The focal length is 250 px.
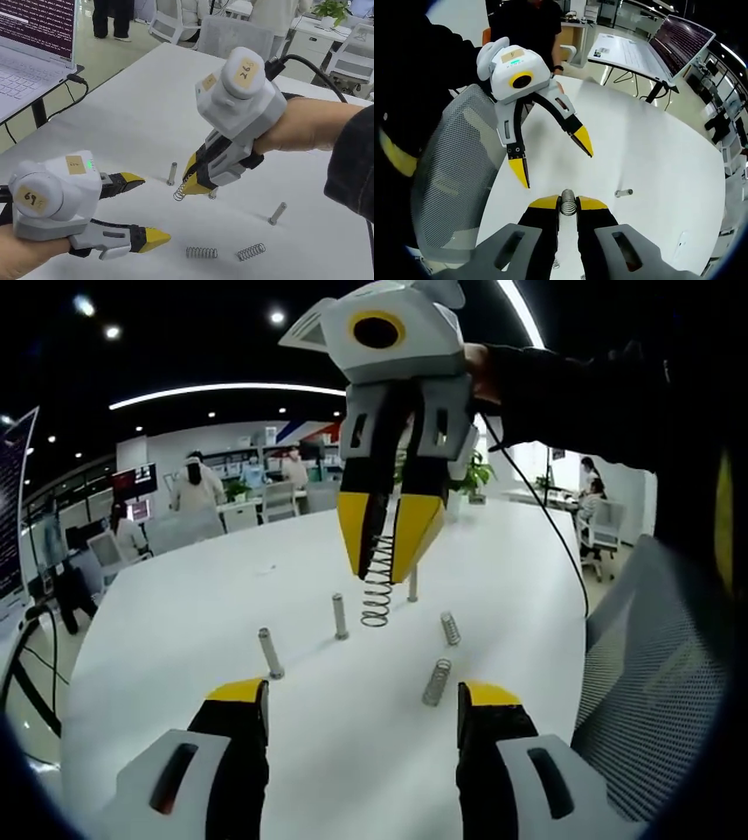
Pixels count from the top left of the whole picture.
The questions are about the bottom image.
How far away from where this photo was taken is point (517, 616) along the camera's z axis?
0.30 m

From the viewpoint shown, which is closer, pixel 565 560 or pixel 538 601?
pixel 538 601

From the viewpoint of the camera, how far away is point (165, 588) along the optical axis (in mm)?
438

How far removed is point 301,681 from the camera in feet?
0.73

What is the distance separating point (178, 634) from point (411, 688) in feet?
1.10

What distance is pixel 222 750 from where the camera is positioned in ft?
0.14

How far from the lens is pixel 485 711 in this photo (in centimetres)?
7.5

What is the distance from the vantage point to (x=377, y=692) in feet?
0.69

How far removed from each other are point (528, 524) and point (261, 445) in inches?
220.19

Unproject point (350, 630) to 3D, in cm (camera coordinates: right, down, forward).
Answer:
(-2.3, 7.6, 30.5)

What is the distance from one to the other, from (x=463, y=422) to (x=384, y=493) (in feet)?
0.21

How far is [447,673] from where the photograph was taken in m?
0.22

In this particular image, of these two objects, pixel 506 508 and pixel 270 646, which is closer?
pixel 270 646

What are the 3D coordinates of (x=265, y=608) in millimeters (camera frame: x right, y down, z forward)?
(-164, 60, 363)

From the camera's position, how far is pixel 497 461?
439.0 cm

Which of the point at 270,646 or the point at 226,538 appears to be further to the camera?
the point at 226,538

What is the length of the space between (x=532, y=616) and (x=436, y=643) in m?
0.16
